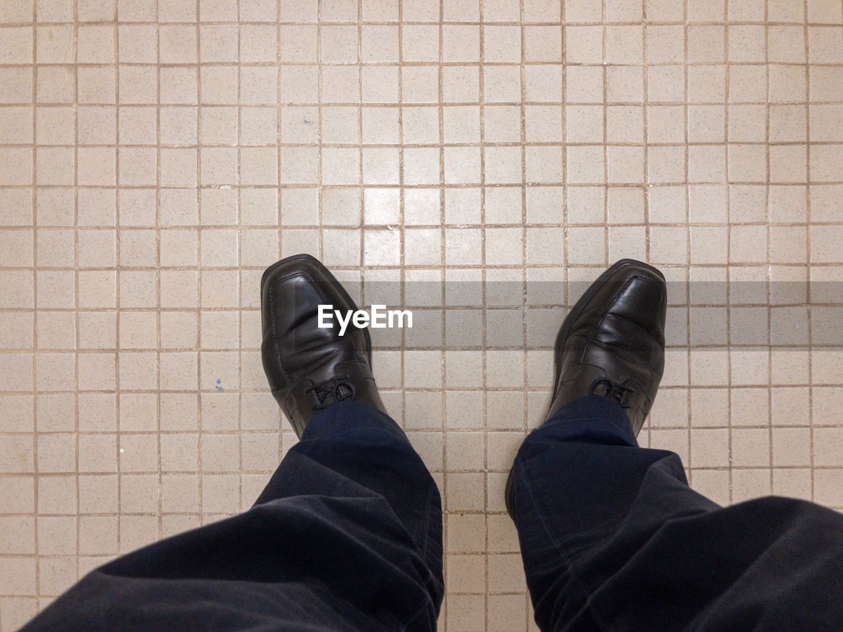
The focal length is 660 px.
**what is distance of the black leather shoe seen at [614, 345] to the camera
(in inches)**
28.2 inches.

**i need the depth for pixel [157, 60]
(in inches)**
27.7 inches.

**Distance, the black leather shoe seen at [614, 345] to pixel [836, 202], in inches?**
11.2 inches.

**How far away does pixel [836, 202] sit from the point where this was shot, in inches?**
28.1 inches.

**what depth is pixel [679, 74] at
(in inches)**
27.8 inches.

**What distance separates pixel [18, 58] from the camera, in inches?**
27.9 inches.

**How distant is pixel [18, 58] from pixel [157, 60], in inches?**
5.9 inches.

